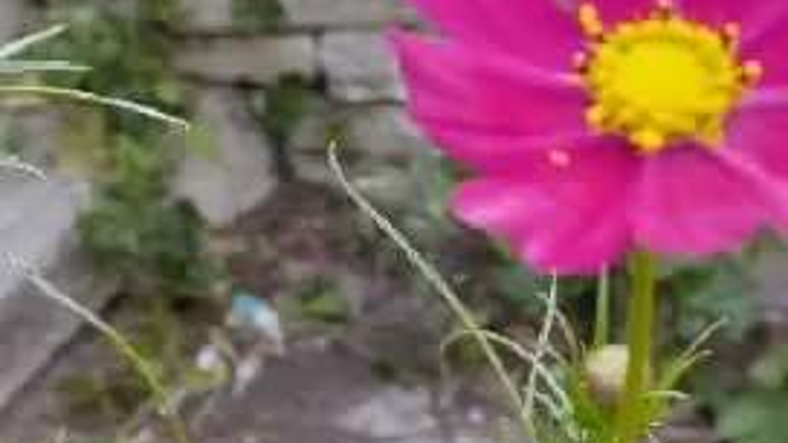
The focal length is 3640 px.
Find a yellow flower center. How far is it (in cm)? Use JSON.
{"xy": [661, 76], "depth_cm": 43.8}
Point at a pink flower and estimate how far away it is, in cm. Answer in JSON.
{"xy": [670, 36], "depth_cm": 44.7}
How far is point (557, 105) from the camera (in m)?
0.440
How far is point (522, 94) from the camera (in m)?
0.439
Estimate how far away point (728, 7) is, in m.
0.455
